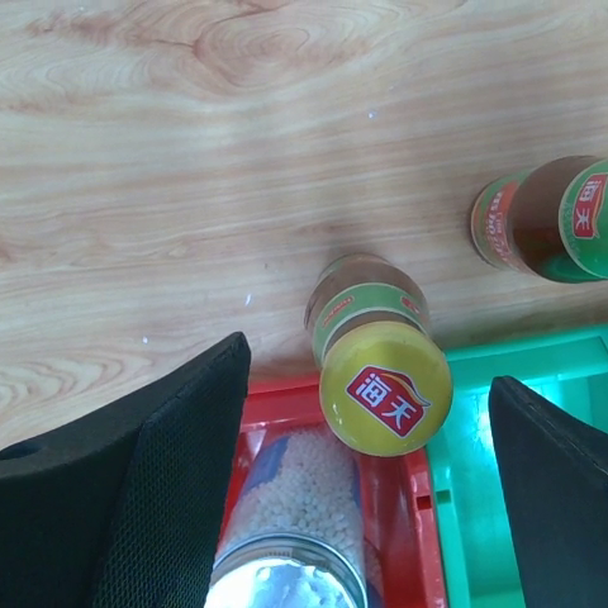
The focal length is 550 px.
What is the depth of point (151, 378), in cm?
32.0
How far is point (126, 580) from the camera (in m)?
0.074
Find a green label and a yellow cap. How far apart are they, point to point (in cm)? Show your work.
Green label: pixel (593, 237), depth ≈ 17.5 cm
Yellow cap: pixel (384, 383), depth ≈ 13.2 cm
Gap across the image ≈ 7.9 cm
Depth gap = 17.5 − 13.2 = 4.3 cm
Distance = √(gap across the image² + depth gap²) = √(7.9² + 4.3²) = 9.0 cm
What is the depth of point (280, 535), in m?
0.189
